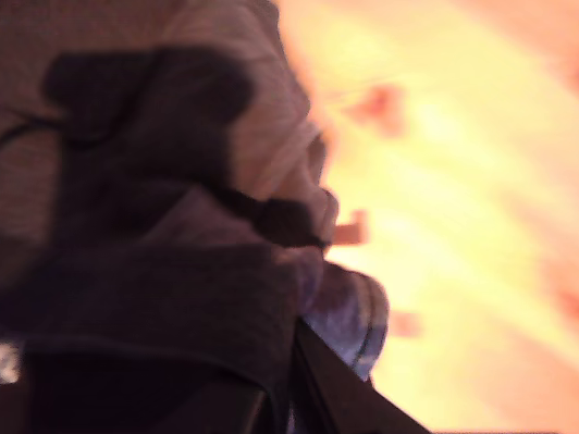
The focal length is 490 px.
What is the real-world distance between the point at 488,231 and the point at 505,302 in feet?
0.14

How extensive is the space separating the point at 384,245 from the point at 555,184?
0.357ft

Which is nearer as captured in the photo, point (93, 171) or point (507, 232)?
point (93, 171)

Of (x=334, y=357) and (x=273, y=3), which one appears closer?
(x=334, y=357)

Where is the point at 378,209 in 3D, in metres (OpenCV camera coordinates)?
(0.051, -0.004, 0.285)

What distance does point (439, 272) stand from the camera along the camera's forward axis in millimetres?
287

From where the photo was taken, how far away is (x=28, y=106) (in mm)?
256

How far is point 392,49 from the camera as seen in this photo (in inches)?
11.44

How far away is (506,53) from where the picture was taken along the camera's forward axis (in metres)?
0.30

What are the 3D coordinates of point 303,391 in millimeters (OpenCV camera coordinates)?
(3, 35, 100)

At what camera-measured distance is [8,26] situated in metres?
0.26

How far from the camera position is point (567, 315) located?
29.4 cm

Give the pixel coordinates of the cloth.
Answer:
(142, 183)

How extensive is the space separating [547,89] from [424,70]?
0.07 metres

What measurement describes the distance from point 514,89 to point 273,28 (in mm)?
145

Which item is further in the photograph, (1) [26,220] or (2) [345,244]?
(2) [345,244]

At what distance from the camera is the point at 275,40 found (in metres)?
0.28

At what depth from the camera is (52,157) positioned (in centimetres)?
25.4
